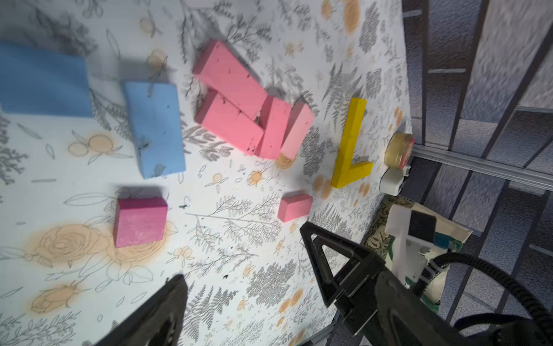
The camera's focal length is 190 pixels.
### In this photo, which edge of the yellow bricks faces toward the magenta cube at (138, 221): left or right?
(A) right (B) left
B

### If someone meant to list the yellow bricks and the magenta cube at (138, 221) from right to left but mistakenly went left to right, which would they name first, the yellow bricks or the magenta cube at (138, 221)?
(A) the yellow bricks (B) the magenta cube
B

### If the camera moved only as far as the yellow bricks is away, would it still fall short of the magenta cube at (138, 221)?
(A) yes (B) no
B

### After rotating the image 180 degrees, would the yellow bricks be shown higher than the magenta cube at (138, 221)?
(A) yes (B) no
B

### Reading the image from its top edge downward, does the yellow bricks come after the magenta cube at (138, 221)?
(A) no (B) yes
A

